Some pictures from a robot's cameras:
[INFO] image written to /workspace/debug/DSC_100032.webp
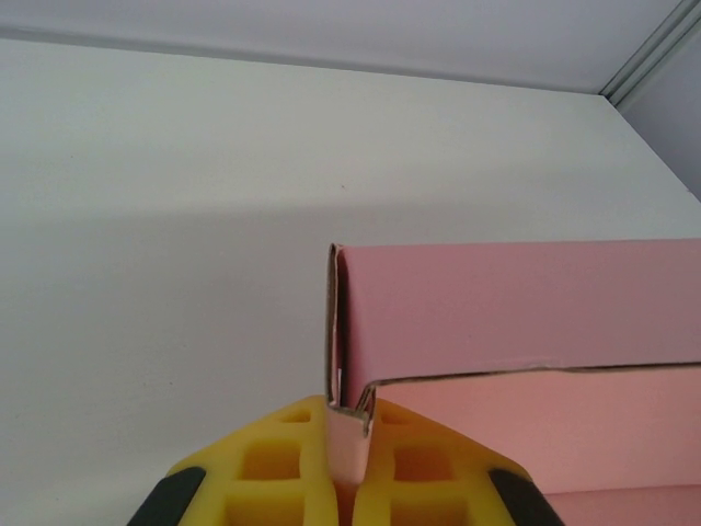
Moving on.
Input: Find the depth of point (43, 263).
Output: 253 mm.
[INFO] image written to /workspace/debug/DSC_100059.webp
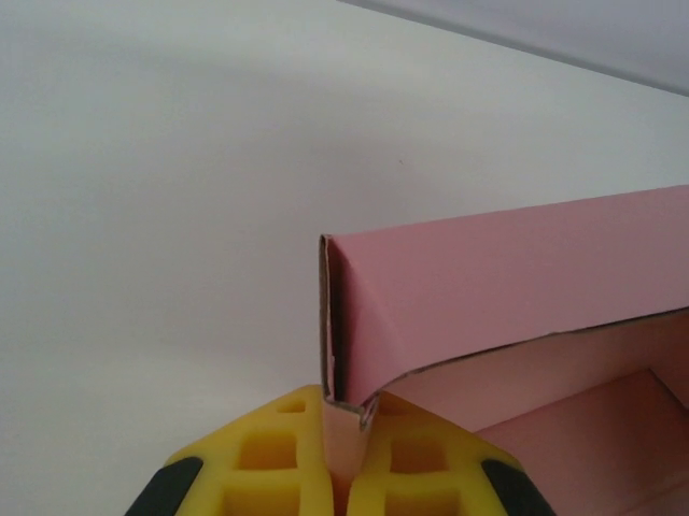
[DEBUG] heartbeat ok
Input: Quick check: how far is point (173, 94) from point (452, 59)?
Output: 252 mm.
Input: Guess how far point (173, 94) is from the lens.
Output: 276 mm.
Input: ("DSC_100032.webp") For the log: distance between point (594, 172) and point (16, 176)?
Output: 584 mm.
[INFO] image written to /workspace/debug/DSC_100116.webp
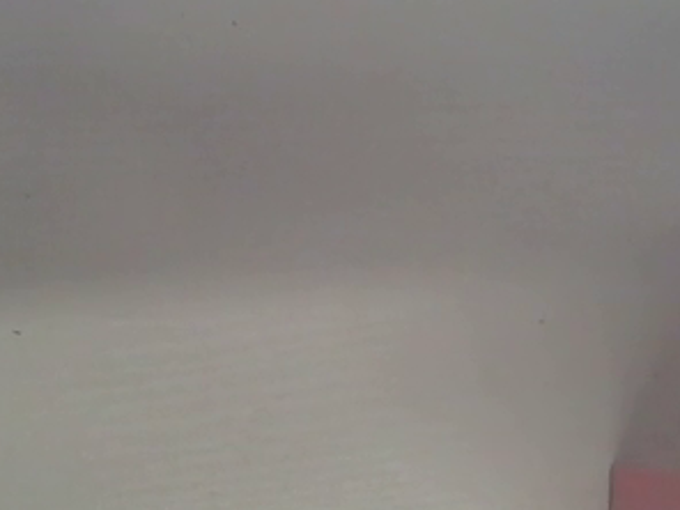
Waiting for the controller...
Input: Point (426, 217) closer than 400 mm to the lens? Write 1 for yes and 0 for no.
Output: 1
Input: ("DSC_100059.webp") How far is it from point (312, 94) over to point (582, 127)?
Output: 279 mm.
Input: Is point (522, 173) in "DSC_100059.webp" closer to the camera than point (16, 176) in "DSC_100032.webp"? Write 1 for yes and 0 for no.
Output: 0
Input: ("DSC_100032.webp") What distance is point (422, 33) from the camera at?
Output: 528 mm.
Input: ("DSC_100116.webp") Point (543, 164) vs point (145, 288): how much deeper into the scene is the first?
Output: 34 mm.
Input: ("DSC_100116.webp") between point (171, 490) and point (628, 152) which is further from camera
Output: Point (628, 152).
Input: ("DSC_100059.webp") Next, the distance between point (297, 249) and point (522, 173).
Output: 216 mm.
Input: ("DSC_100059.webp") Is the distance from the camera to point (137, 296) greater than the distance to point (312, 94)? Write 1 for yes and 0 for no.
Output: 0
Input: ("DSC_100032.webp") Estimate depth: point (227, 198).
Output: 324 mm.
